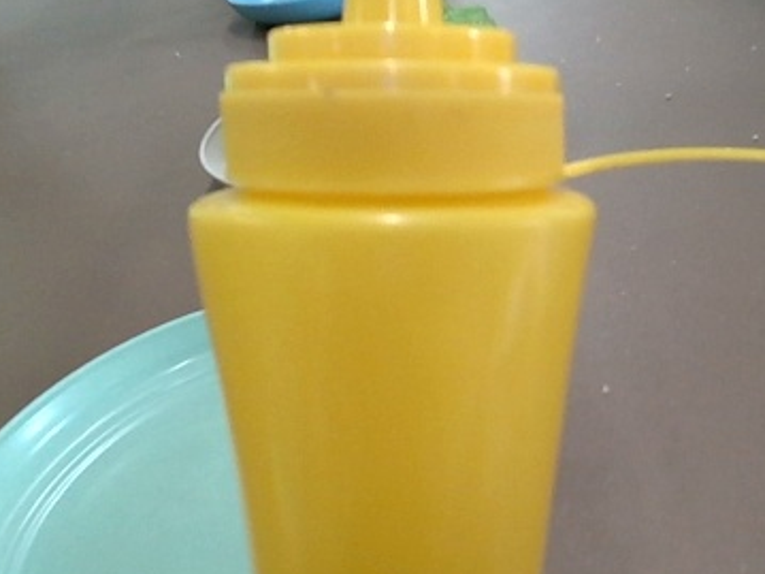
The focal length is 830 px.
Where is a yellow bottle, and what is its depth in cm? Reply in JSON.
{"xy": [395, 250], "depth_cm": 7.4}
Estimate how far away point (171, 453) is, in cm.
31.4
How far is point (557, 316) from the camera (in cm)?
8.7
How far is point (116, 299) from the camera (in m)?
0.422
